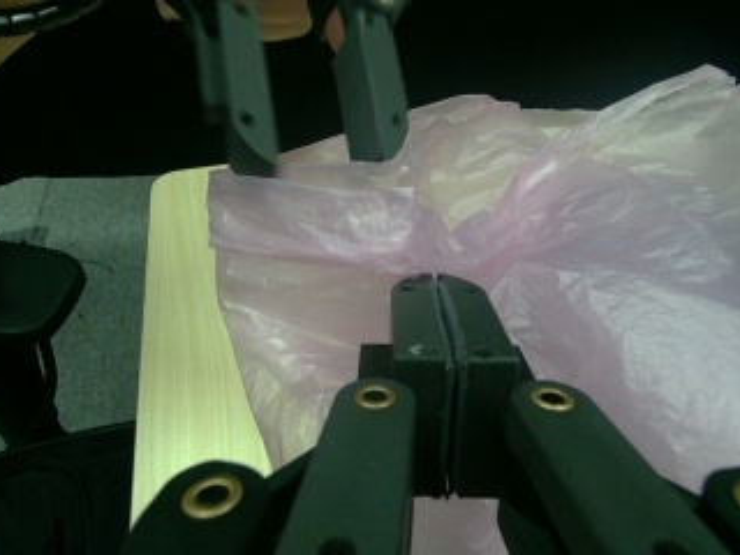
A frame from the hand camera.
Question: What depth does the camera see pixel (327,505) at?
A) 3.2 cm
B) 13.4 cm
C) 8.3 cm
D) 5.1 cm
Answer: D

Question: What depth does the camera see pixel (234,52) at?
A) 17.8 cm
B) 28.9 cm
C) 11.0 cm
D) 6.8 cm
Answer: C

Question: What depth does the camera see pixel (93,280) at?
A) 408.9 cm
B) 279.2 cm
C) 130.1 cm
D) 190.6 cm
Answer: C

